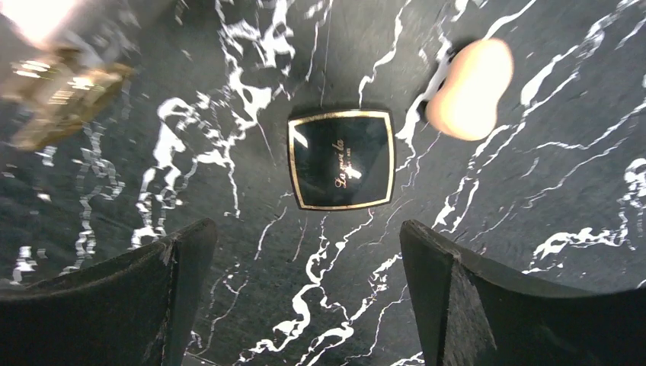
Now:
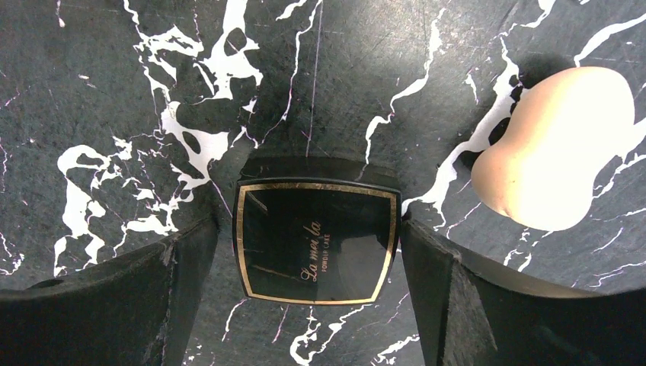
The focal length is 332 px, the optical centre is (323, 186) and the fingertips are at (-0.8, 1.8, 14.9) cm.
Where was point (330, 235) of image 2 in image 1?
[350, 149]
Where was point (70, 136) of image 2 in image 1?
[170, 92]
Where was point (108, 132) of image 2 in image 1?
[194, 88]
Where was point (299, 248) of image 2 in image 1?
[331, 161]
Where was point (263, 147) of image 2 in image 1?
[293, 99]
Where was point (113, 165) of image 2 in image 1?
[195, 112]
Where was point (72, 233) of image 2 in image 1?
[159, 165]
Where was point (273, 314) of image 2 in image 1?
[295, 234]
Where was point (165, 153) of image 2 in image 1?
[230, 103]
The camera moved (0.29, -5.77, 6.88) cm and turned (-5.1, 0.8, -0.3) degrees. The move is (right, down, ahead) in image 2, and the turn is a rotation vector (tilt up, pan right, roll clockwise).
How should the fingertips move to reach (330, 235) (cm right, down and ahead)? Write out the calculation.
In image 1: (350, 149)
Lens distortion: small
Without the rotation = (350, 149) rotated by (5.1, -0.8, 0.3) degrees = (346, 119)
Disparity in y = 119 - 235 = -116 px
Pixels from centre = 119 - 186 = -67 px
Depth = (focal length · move down - pixels from centre · move ahead) / disparity = (332 · (-5.77) - (-67) · 6.88) / (-116) = (-1915.64 - (-460.96)) / (-116) = -1454.68 / (-116) = 12.5 cm
Right of the camera = (x - centre x) · depth / focal length = (330 - 323) · 12.5 / 332 = 0.3 cm
Down from the camera = (y - centre y) · depth / focal length = (235 - 186) · 12.5 / 332 = 1.8 cm
From the fingertips = (right, down, depth) - fingertips = (0.3, 1.8, 12.5) - (-0.8, 1.8, 14.9) = (1.1, 0.0, -2.4) cm
Between the fingers? maybe
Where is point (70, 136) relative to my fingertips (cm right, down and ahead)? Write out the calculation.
In image 1: (170, 92)
Lens distortion: small
Without the rotation = (170, 92) rotated by (5.1, -0.8, 0.3) degrees = (160, 58)
Disparity in x = 160 - 70 = 90 px
Pixels from centre = 160 - 323 = -163 px
Depth = (focal length · move right - pixels from centre · move ahead) / disparity = (332 · 0.29 - (-163) · 6.88) / 90 = (96.28 - (-1121.44)) / 90 = 1217.72 / 90 = 13.5 cm
Right of the camera = (x - centre x) · depth / focal length = (70 - 323) · 13.5 / 332 = -10.3 cm
Down from the camera = (y - centre y) · depth / focal length = (136 - 186) · 13.5 / 332 = -2.0 cm
From the fingertips = (right, down, depth) - fingertips = (-10.3, -2.0, 13.5) - (-0.8, 1.8, 14.9) = (-9.5, -3.8, -1.4) cm
Between the fingers? no
